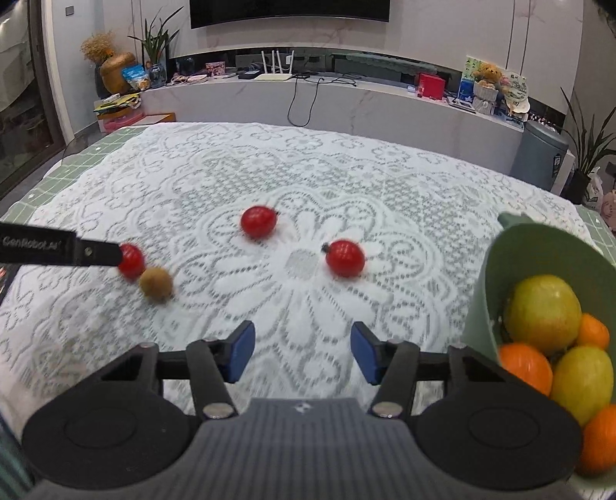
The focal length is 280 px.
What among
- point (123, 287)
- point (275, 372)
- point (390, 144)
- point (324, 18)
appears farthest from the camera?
point (324, 18)

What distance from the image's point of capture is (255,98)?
1.425 meters

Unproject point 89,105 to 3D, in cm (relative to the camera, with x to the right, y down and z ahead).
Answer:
(-191.3, -138.1, 176.9)

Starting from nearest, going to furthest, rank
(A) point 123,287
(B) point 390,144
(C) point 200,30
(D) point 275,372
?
(D) point 275,372 → (A) point 123,287 → (B) point 390,144 → (C) point 200,30

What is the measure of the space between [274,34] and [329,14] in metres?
0.382

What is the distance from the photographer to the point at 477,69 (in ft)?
3.610

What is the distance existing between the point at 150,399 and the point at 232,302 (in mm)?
162

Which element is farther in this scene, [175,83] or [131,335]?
[175,83]

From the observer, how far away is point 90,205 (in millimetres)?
320

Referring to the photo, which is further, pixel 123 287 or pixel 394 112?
pixel 394 112

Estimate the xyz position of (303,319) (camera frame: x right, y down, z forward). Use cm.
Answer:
(0.0, 4.3, 20.6)

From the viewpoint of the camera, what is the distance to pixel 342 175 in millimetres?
356

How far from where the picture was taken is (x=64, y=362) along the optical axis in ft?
0.536

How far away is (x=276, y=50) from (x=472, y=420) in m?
1.852

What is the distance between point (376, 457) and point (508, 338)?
0.204 m

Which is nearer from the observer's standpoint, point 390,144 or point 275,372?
point 275,372

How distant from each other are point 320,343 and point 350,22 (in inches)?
66.90

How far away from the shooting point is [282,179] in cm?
34.7

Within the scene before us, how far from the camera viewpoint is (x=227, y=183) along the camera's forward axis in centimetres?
34.2

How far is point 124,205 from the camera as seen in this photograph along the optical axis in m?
0.315

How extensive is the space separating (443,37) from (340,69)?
0.651 m

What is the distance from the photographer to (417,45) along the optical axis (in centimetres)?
116.3

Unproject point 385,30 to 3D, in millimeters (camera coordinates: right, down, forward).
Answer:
(449, -1243, 1157)
